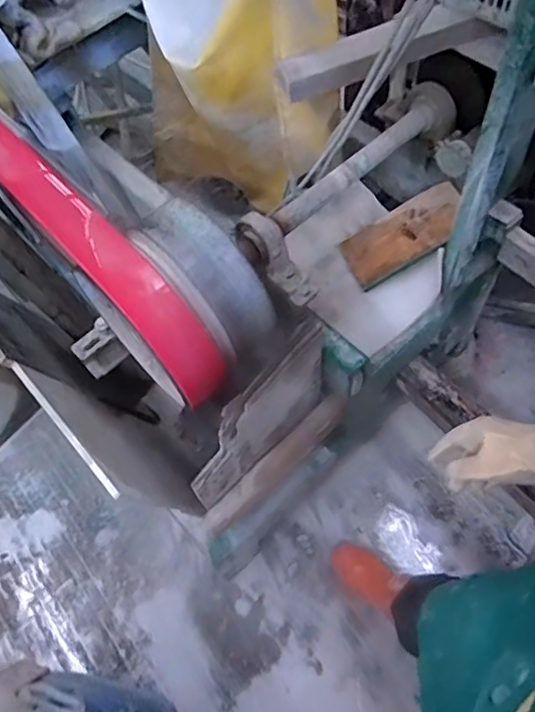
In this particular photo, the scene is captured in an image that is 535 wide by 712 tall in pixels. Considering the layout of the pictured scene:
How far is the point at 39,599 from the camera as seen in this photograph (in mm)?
1259

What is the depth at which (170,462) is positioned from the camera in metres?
1.335

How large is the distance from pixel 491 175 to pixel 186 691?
1.126 metres

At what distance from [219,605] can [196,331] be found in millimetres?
754

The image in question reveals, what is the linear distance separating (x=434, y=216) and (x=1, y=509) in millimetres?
1203

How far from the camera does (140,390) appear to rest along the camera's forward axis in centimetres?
130.9

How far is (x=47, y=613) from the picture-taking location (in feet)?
4.091

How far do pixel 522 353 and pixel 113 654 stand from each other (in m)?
1.212

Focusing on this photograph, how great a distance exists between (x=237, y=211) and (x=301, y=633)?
4.071 ft

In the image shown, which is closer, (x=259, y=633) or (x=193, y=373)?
(x=193, y=373)

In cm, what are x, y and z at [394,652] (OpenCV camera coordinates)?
(26.0, 60.6, 113.7)

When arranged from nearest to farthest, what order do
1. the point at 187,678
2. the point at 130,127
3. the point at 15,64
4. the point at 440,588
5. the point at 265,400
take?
the point at 440,588 < the point at 265,400 < the point at 15,64 < the point at 187,678 < the point at 130,127

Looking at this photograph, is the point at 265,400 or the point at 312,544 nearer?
the point at 265,400

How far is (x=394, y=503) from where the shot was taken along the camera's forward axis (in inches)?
51.41

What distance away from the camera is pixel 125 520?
132.8cm

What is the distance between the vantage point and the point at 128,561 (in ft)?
4.228

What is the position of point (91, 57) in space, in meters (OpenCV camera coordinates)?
(-0.373, -0.632, 1.179)

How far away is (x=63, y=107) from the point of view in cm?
125.6

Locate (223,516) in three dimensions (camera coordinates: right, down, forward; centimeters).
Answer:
(-8.0, 28.8, 100.2)

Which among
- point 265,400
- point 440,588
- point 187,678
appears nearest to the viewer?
point 440,588

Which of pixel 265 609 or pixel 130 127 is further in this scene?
pixel 130 127

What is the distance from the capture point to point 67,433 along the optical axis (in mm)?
841

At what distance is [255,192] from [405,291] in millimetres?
477
